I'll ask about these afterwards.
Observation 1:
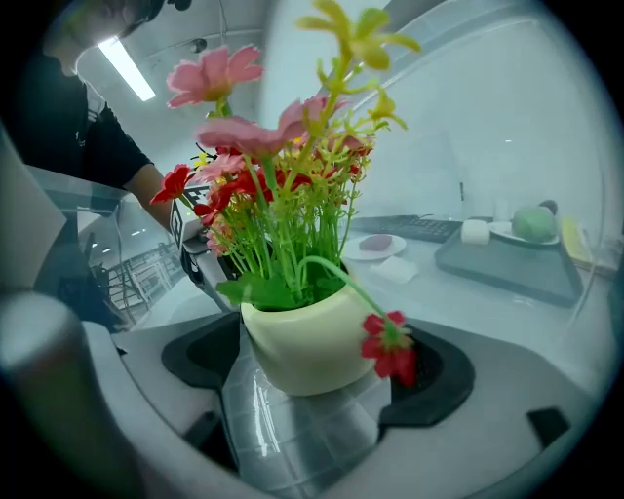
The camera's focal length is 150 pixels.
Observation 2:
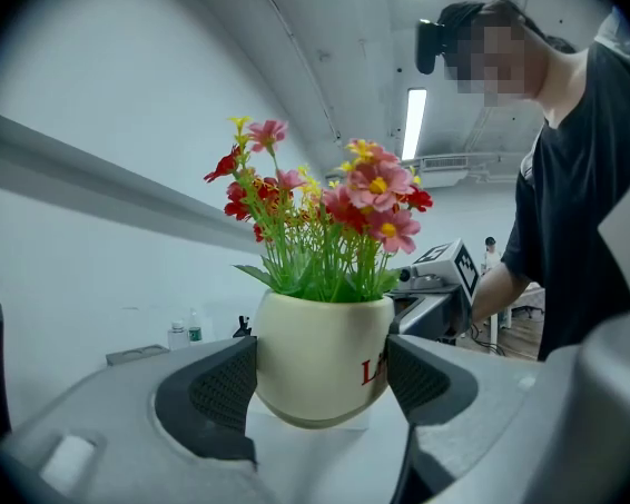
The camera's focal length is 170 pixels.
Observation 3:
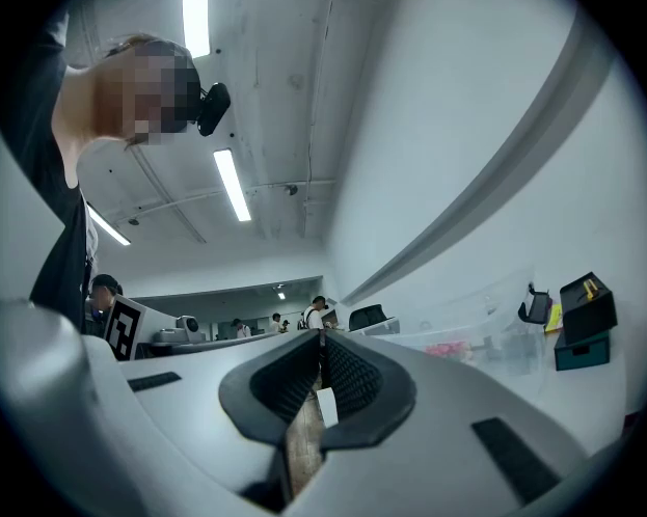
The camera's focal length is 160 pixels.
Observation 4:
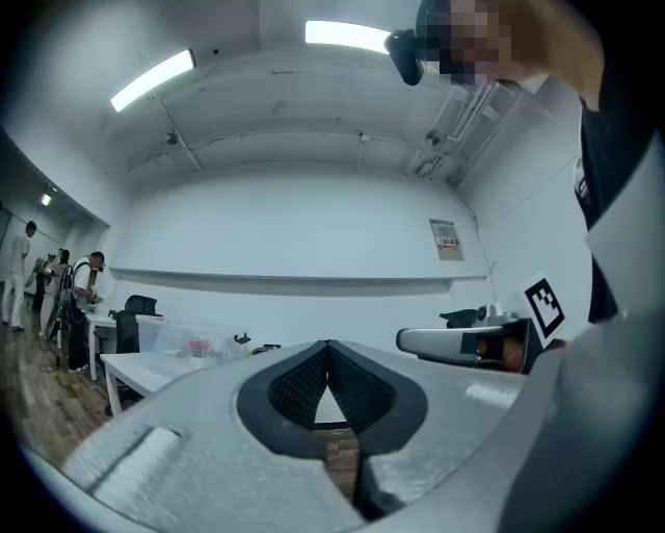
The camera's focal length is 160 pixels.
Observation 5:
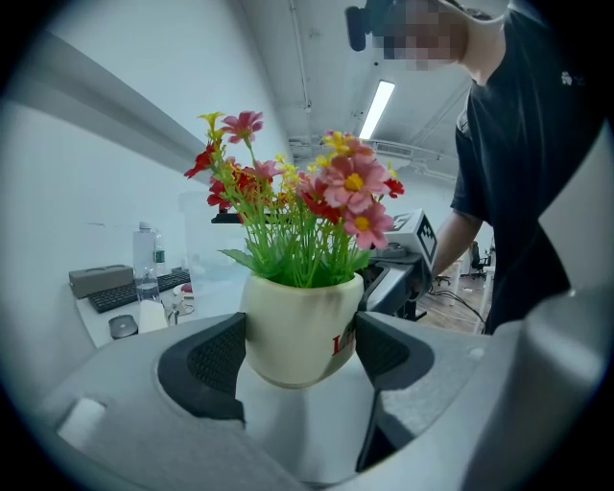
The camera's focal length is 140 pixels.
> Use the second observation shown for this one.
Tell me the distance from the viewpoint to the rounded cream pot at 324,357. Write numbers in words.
Three inches
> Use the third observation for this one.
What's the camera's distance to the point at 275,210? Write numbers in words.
One hundred seventeen inches
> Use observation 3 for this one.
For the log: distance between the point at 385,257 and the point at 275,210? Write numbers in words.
Ninety-four inches
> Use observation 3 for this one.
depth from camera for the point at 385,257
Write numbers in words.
Fifty-seven inches
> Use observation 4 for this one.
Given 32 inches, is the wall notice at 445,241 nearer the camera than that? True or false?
False
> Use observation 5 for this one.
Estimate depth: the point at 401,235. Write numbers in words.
Seven inches
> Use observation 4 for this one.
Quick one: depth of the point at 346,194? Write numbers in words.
Seventy inches
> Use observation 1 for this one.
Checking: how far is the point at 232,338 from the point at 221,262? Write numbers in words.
Four inches
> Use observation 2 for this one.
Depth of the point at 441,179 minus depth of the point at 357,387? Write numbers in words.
One hundred four inches
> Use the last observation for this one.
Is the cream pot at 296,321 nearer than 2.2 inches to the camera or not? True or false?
False
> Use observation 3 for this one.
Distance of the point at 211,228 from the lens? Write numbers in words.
One hundred twenty-three inches
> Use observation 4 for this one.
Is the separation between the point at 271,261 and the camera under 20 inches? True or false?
False
